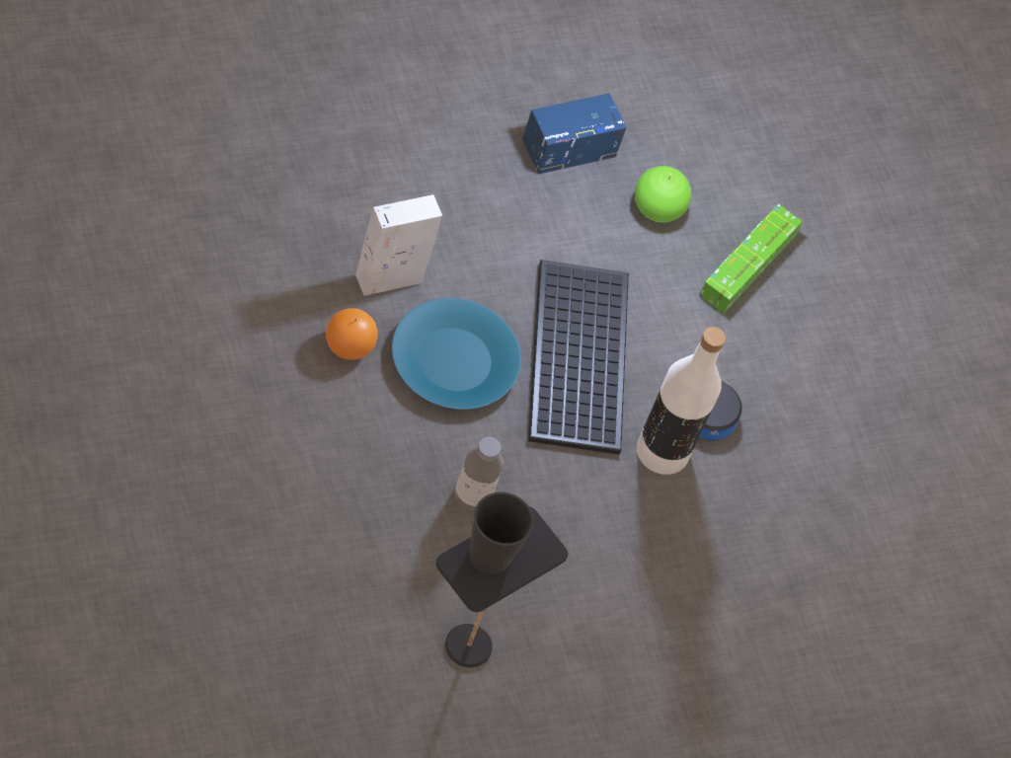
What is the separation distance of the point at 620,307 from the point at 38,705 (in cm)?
103.5

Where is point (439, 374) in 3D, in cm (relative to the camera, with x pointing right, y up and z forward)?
(-9.2, 0.6, 424.7)

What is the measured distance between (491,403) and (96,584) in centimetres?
61.4

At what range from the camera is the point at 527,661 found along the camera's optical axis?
13.255 ft

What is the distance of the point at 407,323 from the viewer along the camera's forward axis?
13.993 feet

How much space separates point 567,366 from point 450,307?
0.185 metres

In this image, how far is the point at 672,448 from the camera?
164.31 inches

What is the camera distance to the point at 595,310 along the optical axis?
4340 mm

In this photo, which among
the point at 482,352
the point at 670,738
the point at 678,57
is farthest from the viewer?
the point at 678,57

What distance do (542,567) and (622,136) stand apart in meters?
0.879

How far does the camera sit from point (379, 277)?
14.004 feet

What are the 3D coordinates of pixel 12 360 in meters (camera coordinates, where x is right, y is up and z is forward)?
(-0.671, 0.025, 4.137)

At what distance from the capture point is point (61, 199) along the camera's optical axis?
428.9 cm

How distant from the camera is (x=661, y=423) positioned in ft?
13.588

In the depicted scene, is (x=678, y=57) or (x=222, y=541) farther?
(x=678, y=57)

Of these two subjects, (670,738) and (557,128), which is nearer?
(670,738)

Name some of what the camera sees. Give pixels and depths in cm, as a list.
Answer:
- box (574, 133): 442.2 cm
- cup (499, 531): 381.8 cm

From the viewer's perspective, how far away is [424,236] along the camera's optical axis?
13.828 feet
